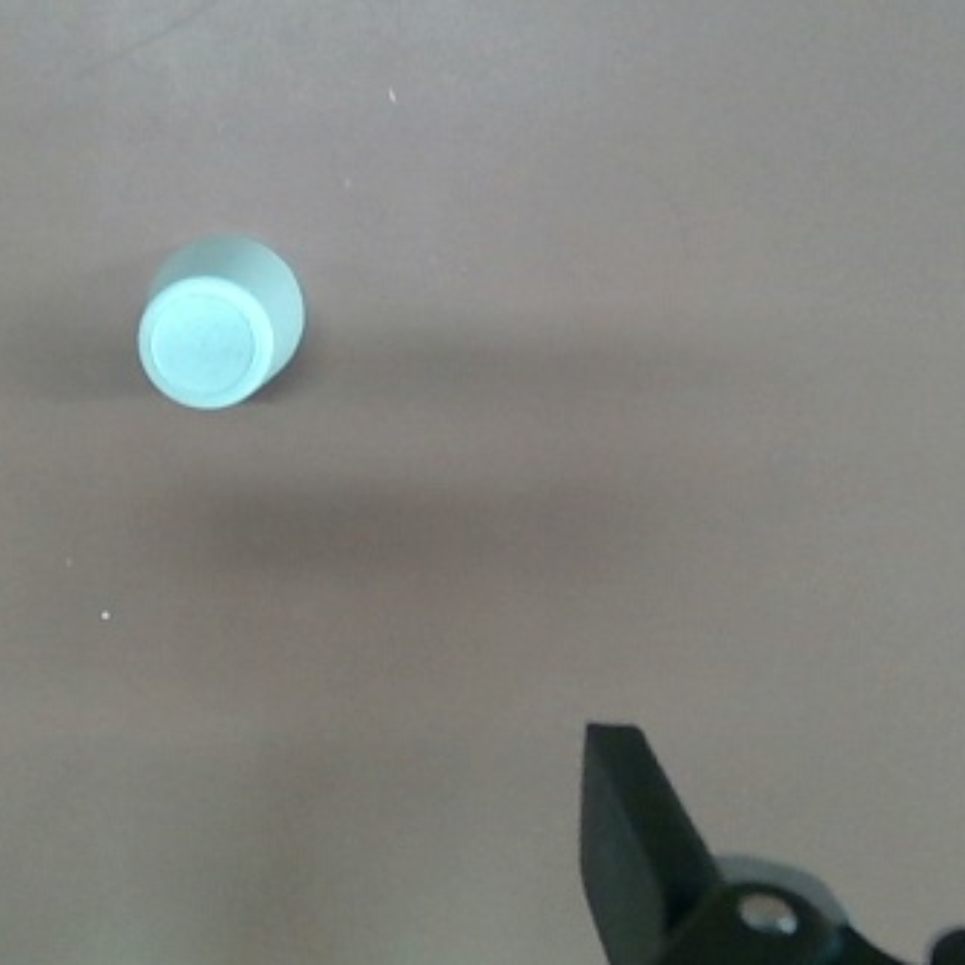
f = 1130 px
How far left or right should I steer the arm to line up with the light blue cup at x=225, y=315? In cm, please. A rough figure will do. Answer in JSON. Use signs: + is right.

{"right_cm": -3}

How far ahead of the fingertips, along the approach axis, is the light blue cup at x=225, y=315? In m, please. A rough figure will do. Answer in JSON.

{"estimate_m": 0.30}

